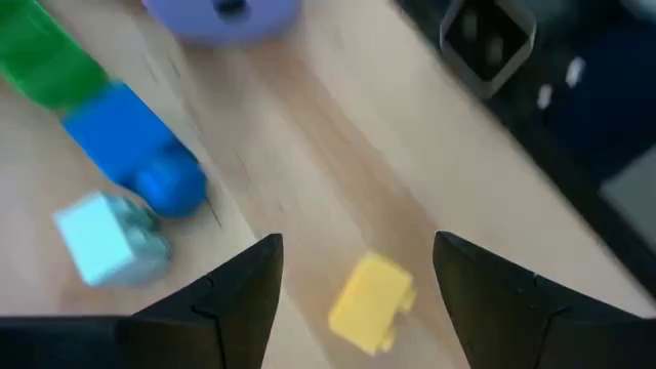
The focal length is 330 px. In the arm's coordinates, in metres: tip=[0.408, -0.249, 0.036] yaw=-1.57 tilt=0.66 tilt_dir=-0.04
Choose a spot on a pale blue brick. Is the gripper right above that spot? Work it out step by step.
Pale blue brick: pixel (108, 238)
Going straight down, the gripper lands at: (349, 260)
Offset right in the image ≈ -0.095 m
Offset up in the image ≈ 0.004 m
Image right, in the arm's axes = (cos(yaw), sin(yaw)) = (cos(-1.57), sin(-1.57)) = (0.001, -1.000)
Image up, in the arm's axes = (-sin(yaw), cos(yaw)) = (1.000, 0.001)
Move = offset right × image right + offset up × image up = -0.095 × (0.001, -1.000) + 0.004 × (1.000, 0.001) = (0.004, 0.095) m
New position = tip + move = (0.408, -0.249) + (0.004, 0.095) = (0.412, -0.154) m
Length of the move = √(0.004² + 0.095²) = 0.095 m
Lined up (within 0.02 m)? 0.095 ≥ 0.02, so no
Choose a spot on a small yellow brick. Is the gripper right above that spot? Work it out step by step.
Small yellow brick: pixel (371, 300)
Going straight down, the gripper lands at: (349, 260)
Offset right in the image ≈ 0.005 m
Offset up in the image ≈ -0.018 m
Image right, in the arm's axes = (cos(yaw), sin(yaw)) = (cos(-1.57), sin(-1.57)) = (0.001, -1.000)
Image up, in the arm's axes = (-sin(yaw), cos(yaw)) = (1.000, 0.001)
Move = offset right × image right + offset up × image up = 0.005 × (0.001, -1.000) + (-0.018) × (1.000, 0.001) = (-0.018, -0.005) m
New position = tip + move = (0.408, -0.249) + (-0.018, -0.005) = (0.390, -0.254) m
Length of the move = √((-0.018)² + (-0.005)²) = 0.019 m
Lined up (within 0.02 m)? 0.019 < 0.02, so yes
